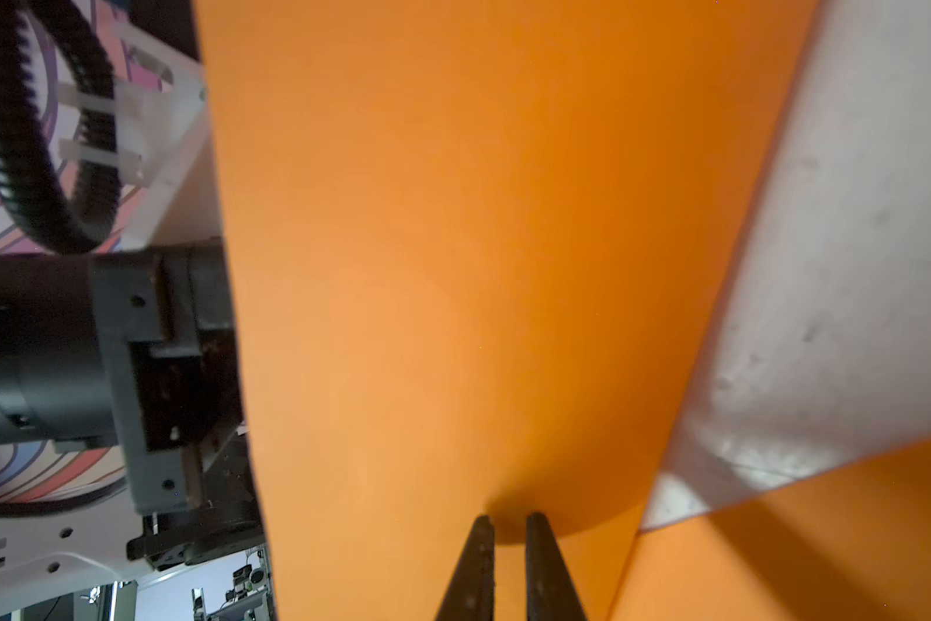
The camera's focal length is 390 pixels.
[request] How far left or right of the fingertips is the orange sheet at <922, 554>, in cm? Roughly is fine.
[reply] 7 to the right
